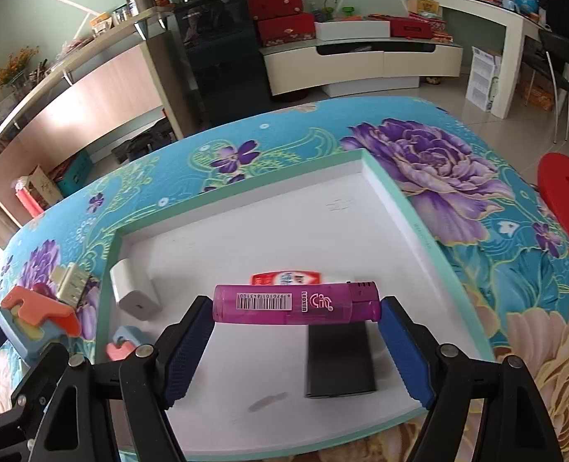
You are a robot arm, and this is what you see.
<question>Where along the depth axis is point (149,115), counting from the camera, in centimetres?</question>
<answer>132.4cm</answer>
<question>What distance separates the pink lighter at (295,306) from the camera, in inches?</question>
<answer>4.4in</answer>
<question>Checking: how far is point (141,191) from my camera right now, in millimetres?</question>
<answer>317mm</answer>
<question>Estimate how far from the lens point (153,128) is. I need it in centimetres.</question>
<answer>116.0cm</answer>
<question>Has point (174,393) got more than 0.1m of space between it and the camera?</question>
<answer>No</answer>
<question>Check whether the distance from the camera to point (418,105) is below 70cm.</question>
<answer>Yes</answer>
